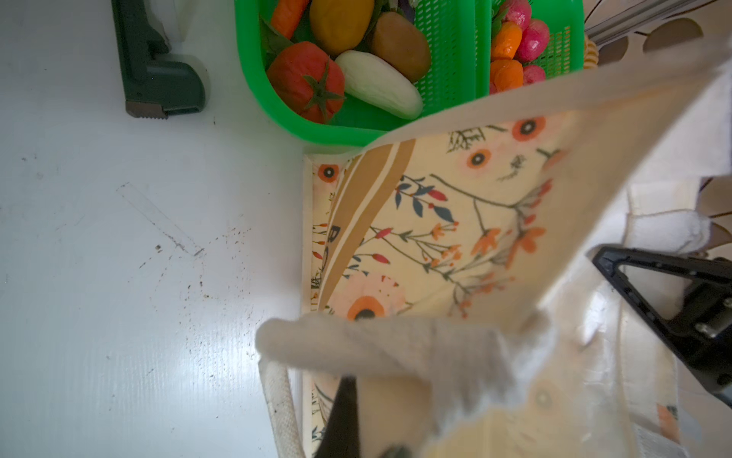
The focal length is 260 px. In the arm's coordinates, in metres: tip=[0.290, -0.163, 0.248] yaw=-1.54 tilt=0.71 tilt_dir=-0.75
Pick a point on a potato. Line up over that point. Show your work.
Potato: pixel (397, 42)
Where the gripper would land: (258, 279)
Gap right in the image ≈ 0.141 m
Gap up in the image ≈ 0.262 m
Image right, in the arm's axes = (cos(yaw), sin(yaw)) = (cos(-1.54), sin(-1.54)) = (0.031, -1.000)
Image up, in the arm's axes = (-sin(yaw), cos(yaw)) = (1.000, 0.031)
Move = gap right × image right + gap up × image up = 0.141 × (0.031, -1.000) + 0.262 × (1.000, 0.031) = (0.266, -0.133) m
Goal = tip + move = (0.290, -0.163) + (0.266, -0.133) = (0.556, -0.296) m
Length of the move = √(0.266² + (-0.133)²) = 0.297 m
Already lined up (within 0.02 m)? 0.297 ≥ 0.02, so no
